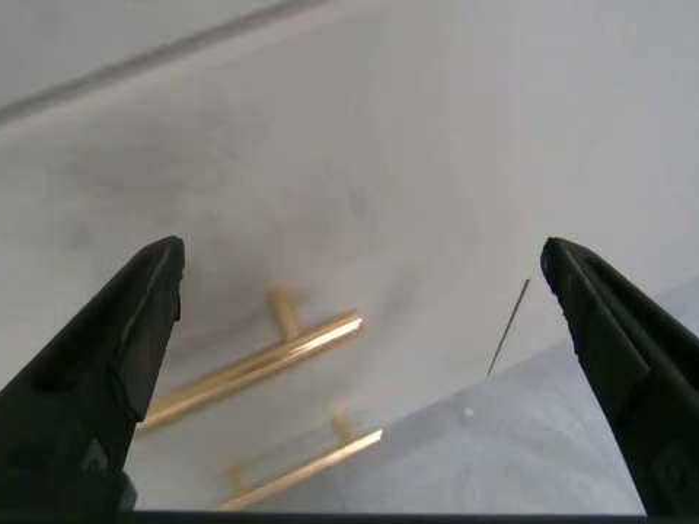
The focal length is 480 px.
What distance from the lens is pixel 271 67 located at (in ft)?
0.452

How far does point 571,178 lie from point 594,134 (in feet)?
0.089

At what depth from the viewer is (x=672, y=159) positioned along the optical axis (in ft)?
0.981

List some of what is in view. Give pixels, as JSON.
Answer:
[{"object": "gold drawer handle", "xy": [255, 370]}]

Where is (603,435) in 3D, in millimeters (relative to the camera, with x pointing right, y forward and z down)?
(317, 601, 218)

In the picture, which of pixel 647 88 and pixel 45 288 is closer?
pixel 45 288

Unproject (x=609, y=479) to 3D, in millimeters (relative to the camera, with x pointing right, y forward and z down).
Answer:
(310, 575, 261)

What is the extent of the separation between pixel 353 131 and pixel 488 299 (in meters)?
0.206

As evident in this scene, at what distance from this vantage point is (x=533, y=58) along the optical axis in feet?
0.596

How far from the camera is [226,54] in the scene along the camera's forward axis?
12.9 cm

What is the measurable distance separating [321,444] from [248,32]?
35.8 cm

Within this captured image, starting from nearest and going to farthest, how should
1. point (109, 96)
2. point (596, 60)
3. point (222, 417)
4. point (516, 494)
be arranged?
point (109, 96)
point (596, 60)
point (222, 417)
point (516, 494)

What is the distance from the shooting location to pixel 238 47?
0.130 m

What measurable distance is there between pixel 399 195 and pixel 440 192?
0.022 metres

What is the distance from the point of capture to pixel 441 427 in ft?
2.071

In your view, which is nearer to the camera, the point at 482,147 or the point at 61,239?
the point at 61,239

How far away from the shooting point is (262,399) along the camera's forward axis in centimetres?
29.3

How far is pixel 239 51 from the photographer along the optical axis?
0.428 ft
